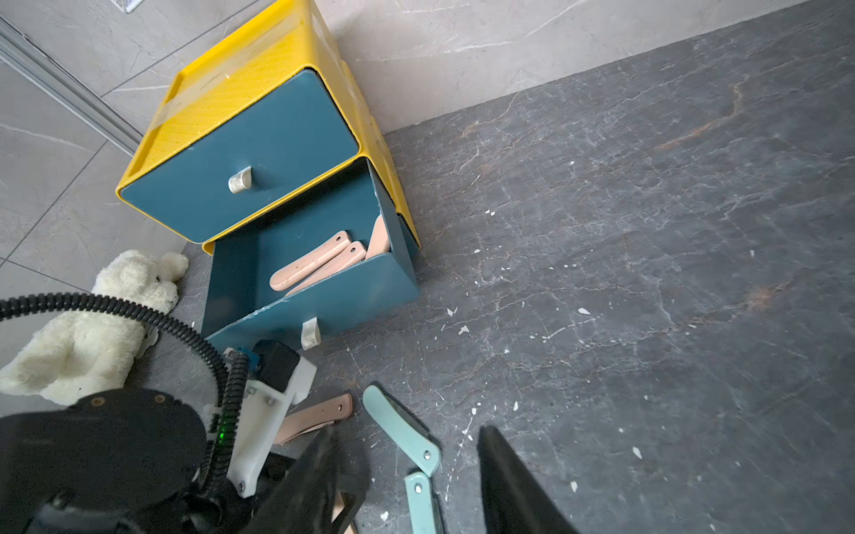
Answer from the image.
1. Where is the bottom drawer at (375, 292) left-right relative to the gripper fingers, and how far? A rough figure will do.
Left: 31 millimeters.
2. How much more must the gripper move forward for its fingers to be level with the bottom drawer? A rough figure will do.
Approx. 144 millimeters.
